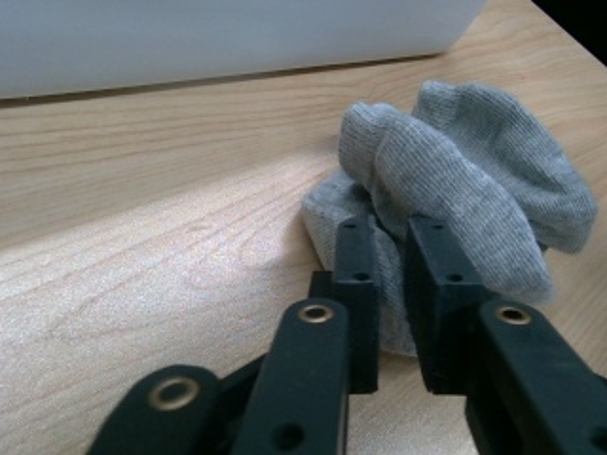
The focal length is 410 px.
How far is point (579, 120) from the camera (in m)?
0.291
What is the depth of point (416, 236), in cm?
9.0
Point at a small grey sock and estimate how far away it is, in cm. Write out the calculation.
Pixel: (403, 160)
Opposite edges: (343, 118), (546, 301)
Apparent size = sqrt((546 - 343)^2 + (301 - 118)^2) = 273 px
True size ≈ 7.3 cm
Distance from the camera = focal length * true size / apparent size = 410 * 7.3 / 273 = 11.0 cm
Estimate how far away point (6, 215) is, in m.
0.099
